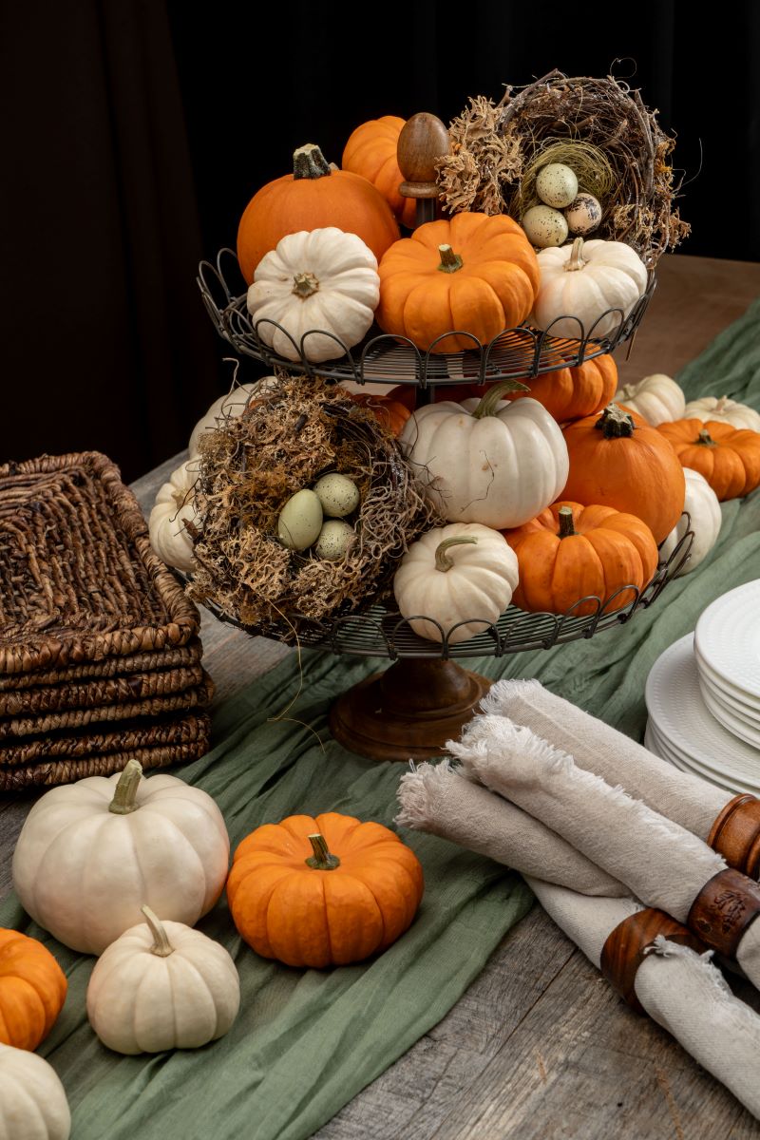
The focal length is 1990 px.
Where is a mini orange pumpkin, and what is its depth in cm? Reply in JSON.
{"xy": [323, 889], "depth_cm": 98.7}
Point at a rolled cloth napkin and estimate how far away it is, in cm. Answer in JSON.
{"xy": [609, 753], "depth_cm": 104.1}
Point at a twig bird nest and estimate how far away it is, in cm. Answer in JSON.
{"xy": [260, 497], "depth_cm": 108.2}
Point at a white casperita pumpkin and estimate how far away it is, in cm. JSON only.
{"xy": [120, 856], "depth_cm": 99.5}
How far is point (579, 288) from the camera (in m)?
1.075
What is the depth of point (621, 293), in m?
1.083
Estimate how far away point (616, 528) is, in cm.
112.6
